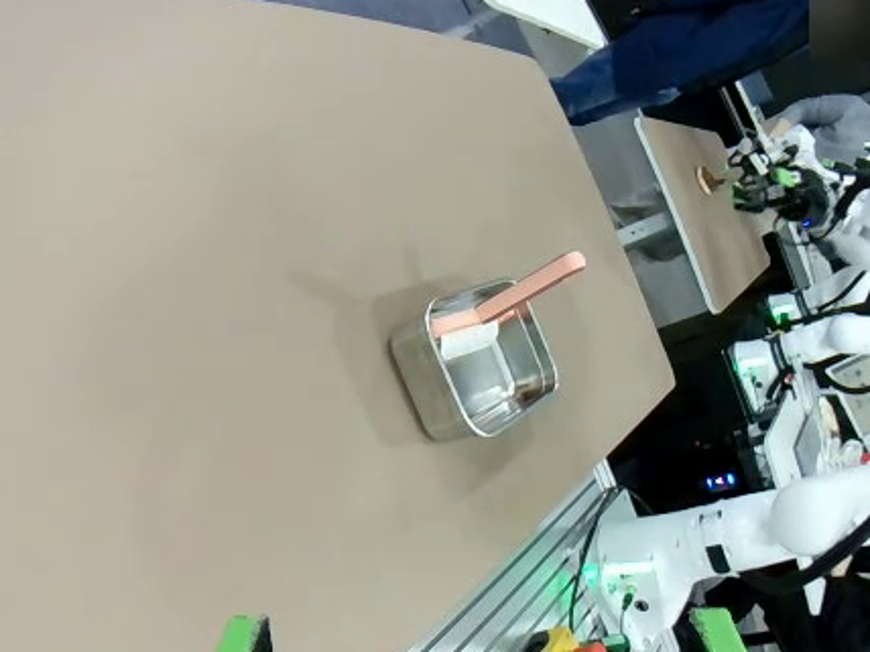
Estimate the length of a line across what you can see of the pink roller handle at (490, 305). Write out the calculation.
Physical span ≈ 14.3 cm
Edge pixels: (432, 334), (584, 261)
Apparent span = √((584 - 432)² + (334 - 261)²) = 169 px
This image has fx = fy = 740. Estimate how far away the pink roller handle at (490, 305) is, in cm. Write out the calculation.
Distance = focal length × physical span / apparent span = 740 × 14.3 / 169 = 62.6 cm
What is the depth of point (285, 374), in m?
0.540
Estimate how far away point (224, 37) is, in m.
0.567
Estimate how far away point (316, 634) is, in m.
0.498
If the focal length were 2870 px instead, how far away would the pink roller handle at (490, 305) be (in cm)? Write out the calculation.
Distance = focal length × physical span / apparent span = 2870 × 14.3 / 169 = 242.8 cm
